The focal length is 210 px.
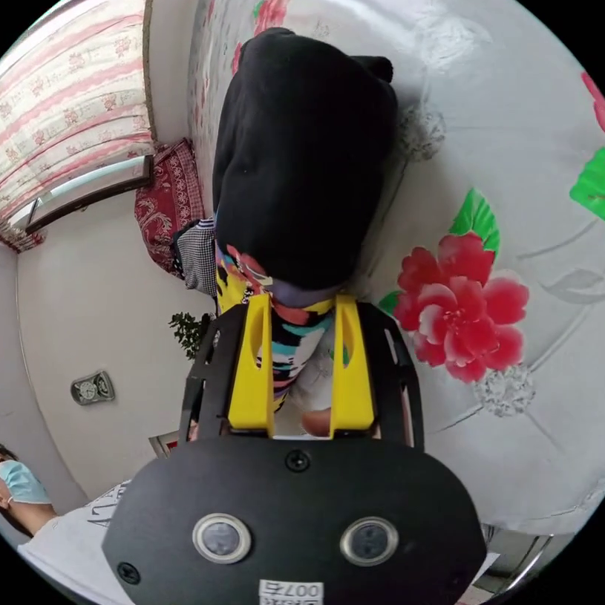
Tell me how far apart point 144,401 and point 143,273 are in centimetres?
112.5

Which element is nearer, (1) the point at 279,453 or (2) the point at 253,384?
(1) the point at 279,453

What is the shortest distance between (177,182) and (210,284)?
105.4 centimetres

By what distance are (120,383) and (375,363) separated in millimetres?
2101

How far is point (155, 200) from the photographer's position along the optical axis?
3.933ft

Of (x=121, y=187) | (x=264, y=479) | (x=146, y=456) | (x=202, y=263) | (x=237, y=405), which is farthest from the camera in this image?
(x=146, y=456)

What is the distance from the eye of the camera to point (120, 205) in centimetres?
127.4

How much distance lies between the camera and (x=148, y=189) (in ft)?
3.890

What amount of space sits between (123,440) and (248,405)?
232.2 cm

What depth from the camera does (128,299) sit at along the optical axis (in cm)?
137.2

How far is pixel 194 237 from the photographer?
0.781 m

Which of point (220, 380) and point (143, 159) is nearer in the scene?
point (220, 380)

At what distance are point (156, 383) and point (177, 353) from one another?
0.338 m

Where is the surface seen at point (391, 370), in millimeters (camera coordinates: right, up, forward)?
(35, -26, 75)

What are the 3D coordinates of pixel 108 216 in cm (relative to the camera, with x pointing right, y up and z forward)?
(-167.8, 75.3, 122.0)

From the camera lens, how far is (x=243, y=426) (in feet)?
0.193

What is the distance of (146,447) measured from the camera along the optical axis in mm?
1302

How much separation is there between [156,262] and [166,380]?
1024 mm

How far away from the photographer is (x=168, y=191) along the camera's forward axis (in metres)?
1.227

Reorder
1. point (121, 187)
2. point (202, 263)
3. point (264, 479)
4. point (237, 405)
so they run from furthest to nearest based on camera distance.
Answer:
point (121, 187) > point (202, 263) > point (237, 405) > point (264, 479)

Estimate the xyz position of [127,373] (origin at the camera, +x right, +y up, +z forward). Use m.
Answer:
(-1.485, -0.616, 1.325)

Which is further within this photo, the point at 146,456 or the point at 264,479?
the point at 146,456

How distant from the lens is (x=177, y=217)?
1.240 meters
